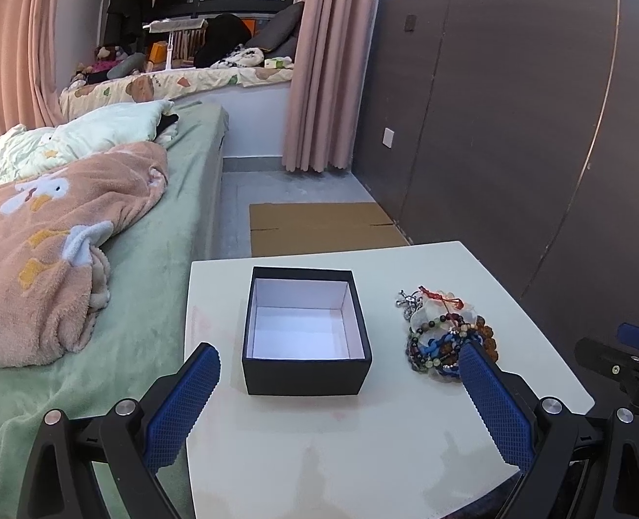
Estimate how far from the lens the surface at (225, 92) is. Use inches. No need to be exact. 59
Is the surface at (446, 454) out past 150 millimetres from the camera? yes
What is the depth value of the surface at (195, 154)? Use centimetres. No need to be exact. 76
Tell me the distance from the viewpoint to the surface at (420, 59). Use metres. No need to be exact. 1.07
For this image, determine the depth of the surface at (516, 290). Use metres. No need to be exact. 0.74
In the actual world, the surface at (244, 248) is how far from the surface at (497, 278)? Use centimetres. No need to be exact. 94
